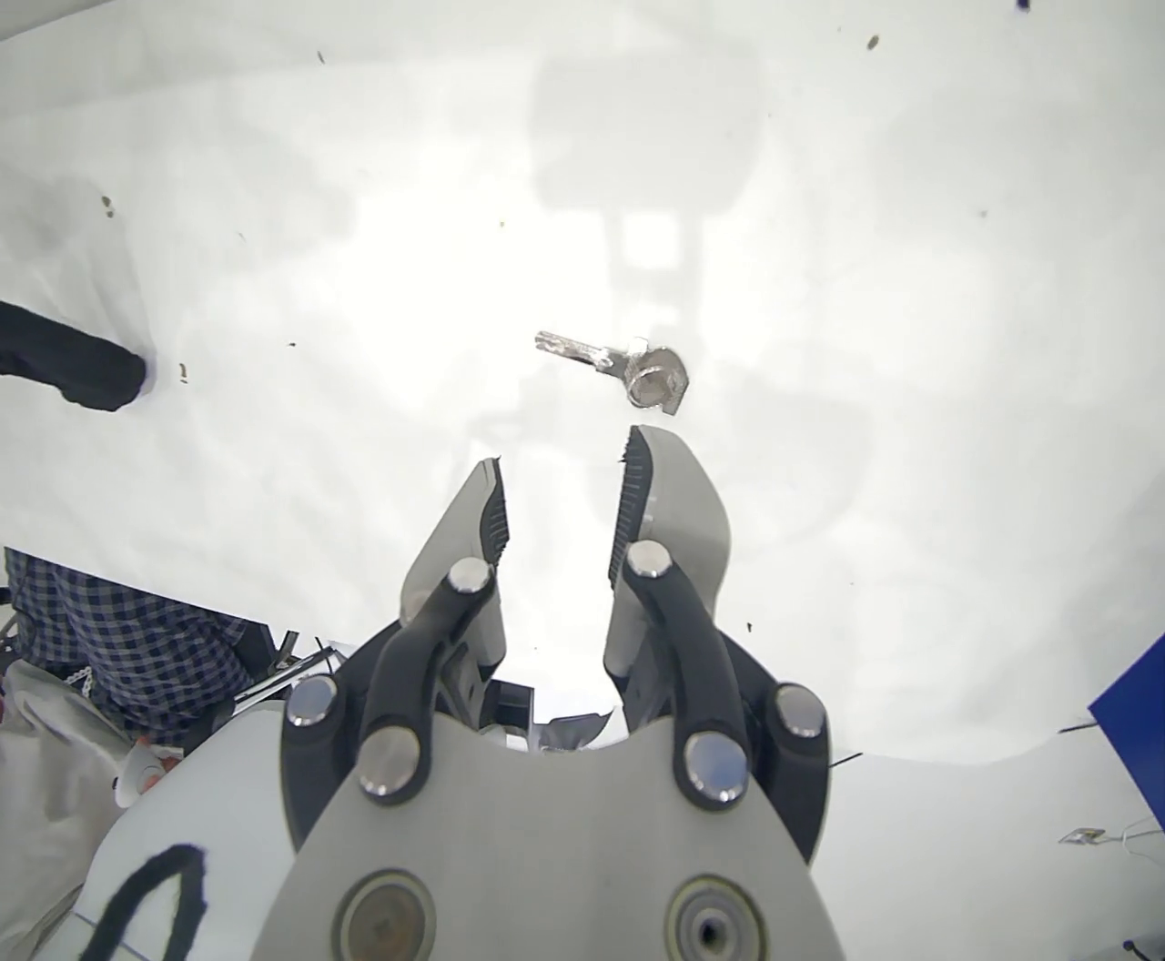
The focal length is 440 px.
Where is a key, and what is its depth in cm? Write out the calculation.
Pixel: (620, 368)
Endpoints: (546, 352), (687, 386)
Size in pixels = √((687 - 546)² + (386 - 352)²) = 145 px
Real size ≈ 6.0 cm
Depth = focal length × real size / size in pixels = 440 × 6.0 / 145 = 18.2 cm
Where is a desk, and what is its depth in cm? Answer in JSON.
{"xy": [820, 227], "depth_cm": 13.9}
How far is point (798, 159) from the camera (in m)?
0.131
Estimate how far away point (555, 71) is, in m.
0.133
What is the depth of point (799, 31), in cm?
11.5
